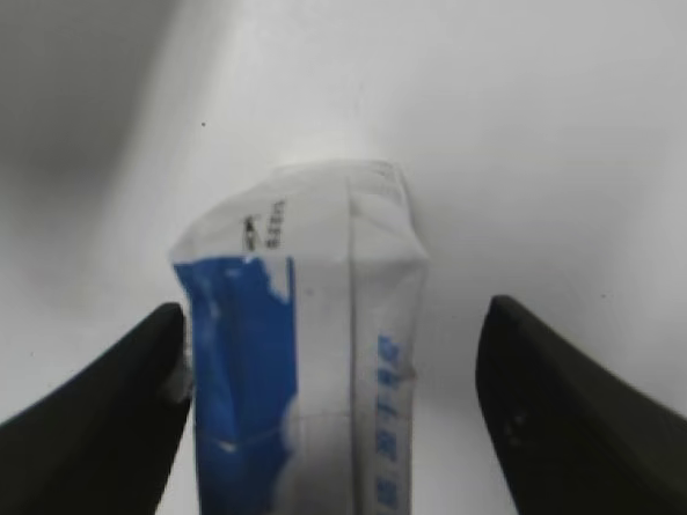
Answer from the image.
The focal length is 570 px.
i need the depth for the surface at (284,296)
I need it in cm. Roughly 8.1 centimetres from the viewpoint.
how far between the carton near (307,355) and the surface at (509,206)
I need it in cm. I get 11.4 centimetres.
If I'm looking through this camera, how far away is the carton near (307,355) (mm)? Somewhere near 84 millimetres.
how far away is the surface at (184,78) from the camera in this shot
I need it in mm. 171 millimetres, roughly.
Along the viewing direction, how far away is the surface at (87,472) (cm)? It's 7.7 centimetres away.
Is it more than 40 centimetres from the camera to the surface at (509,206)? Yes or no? No
